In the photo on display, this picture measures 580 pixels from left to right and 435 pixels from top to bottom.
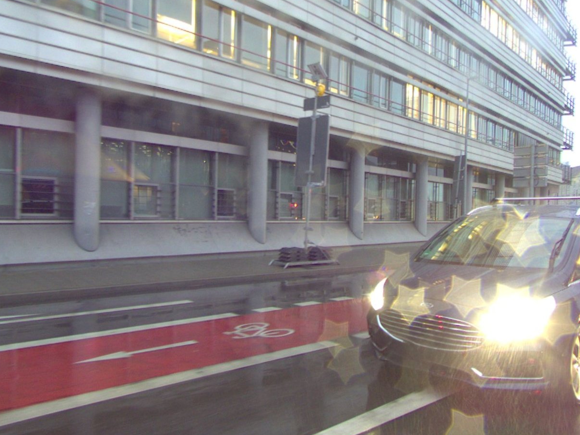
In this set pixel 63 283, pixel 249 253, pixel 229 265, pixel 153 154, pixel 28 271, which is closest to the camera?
pixel 63 283

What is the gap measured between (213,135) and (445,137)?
1438cm

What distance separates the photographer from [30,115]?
35.9 feet

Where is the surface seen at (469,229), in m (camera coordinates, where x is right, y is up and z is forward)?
(2.33, -0.15, 6.46)

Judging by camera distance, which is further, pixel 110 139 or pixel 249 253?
pixel 249 253

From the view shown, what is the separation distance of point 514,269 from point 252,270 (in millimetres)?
8346

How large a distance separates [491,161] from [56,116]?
25.7 meters

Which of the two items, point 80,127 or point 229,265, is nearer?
point 80,127

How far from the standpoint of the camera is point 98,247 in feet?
38.3

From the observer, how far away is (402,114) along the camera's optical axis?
21.7 m

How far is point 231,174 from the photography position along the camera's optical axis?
1624 centimetres

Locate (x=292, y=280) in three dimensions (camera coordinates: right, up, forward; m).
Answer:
(0.06, -1.67, 13.21)

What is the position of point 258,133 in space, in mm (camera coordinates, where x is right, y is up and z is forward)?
(-1061, 2677, 15735)

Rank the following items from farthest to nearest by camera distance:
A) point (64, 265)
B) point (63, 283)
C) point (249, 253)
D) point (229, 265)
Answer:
point (249, 253) → point (229, 265) → point (64, 265) → point (63, 283)

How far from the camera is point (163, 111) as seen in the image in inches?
546

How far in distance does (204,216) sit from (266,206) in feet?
6.99

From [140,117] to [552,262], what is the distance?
11.4 metres

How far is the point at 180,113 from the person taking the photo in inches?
563

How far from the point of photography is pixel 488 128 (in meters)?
30.3

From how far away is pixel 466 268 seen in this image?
468cm

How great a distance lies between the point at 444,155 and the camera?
2537 centimetres

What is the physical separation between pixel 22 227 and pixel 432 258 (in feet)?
31.6

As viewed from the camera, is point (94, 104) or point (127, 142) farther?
point (127, 142)
